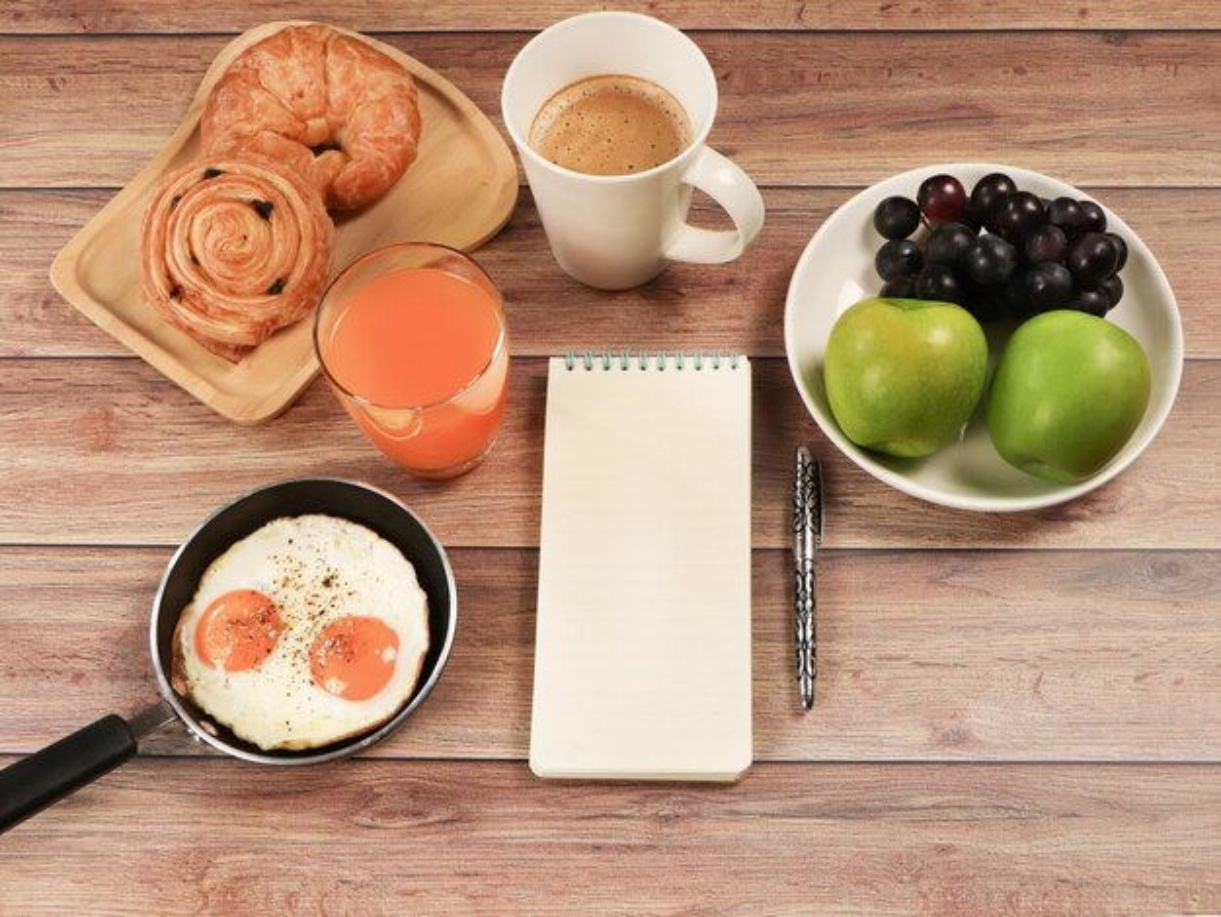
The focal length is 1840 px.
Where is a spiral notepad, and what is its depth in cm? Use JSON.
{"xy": [644, 568], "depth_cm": 87.9}
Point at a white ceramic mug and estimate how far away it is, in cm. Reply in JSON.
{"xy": [638, 199], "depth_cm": 85.6}
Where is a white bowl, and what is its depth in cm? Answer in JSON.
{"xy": [972, 451], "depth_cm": 88.4}
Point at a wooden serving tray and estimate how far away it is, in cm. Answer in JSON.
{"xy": [285, 361], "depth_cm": 92.5}
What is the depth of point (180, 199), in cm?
90.4
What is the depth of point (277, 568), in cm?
87.2
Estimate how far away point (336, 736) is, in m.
0.837
